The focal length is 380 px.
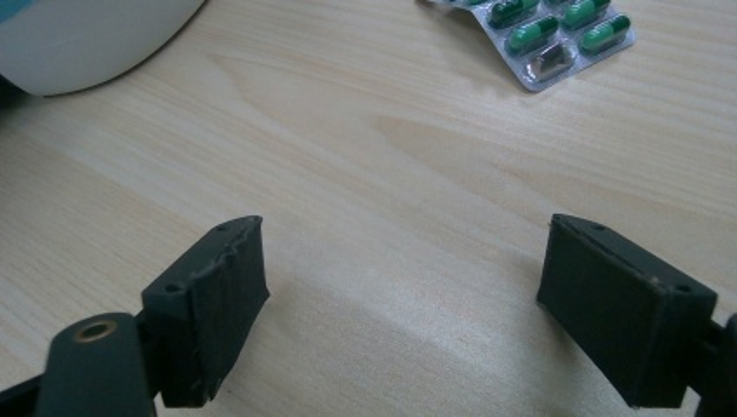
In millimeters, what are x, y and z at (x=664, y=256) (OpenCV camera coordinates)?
(86, 14, 109)

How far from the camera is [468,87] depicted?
5.78 inches

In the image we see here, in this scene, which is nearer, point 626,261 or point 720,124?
point 626,261

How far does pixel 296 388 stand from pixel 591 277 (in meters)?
0.075

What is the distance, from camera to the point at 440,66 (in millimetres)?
154

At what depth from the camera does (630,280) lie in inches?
2.51

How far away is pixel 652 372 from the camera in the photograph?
0.202 ft

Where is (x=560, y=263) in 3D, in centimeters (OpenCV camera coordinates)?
(4.2, 1.2, 8.2)

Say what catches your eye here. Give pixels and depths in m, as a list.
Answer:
- green capsule blister pack [548,35]: 0.143 m

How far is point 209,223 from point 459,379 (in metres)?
0.090

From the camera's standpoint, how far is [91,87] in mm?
162

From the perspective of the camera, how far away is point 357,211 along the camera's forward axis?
0.403 ft

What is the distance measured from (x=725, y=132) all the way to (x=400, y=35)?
0.124 m

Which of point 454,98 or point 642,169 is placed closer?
point 642,169

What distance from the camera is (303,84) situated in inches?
6.07

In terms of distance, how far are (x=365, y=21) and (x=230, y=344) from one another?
15.1 centimetres

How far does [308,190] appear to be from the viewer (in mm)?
128

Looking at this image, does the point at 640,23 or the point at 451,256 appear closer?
the point at 451,256
